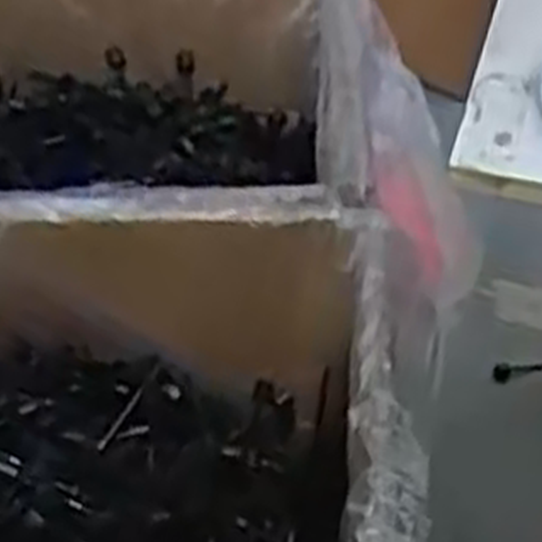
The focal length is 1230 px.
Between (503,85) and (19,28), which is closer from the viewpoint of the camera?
(503,85)

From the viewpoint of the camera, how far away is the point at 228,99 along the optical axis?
115.3 cm

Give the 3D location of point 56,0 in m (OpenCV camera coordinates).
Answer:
(-0.182, -0.229, 1.107)

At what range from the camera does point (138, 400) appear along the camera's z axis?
0.89m

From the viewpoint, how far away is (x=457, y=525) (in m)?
1.43

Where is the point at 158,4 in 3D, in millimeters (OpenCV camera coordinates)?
(-96, -230, 1116)

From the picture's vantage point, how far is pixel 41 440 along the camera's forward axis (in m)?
0.84

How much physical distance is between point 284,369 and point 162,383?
100 millimetres

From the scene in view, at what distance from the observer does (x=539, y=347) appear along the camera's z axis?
1.34m

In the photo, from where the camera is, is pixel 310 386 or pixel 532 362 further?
pixel 532 362

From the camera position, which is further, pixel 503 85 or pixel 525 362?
pixel 525 362

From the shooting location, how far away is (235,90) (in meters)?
1.15

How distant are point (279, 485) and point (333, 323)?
13.1cm

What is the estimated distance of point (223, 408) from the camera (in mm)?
926

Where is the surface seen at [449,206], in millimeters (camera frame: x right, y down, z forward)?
(159, -57, 1095)

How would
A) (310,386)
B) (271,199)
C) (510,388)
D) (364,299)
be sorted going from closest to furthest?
(364,299)
(271,199)
(310,386)
(510,388)

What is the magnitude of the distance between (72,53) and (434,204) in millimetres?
344

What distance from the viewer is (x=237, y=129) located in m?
1.07

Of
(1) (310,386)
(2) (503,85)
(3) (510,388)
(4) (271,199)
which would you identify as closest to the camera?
(2) (503,85)

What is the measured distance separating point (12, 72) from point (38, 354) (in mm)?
347

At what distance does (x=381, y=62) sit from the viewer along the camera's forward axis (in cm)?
107.1

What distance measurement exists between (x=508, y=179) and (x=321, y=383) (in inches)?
19.44

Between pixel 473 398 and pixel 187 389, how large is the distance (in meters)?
0.50
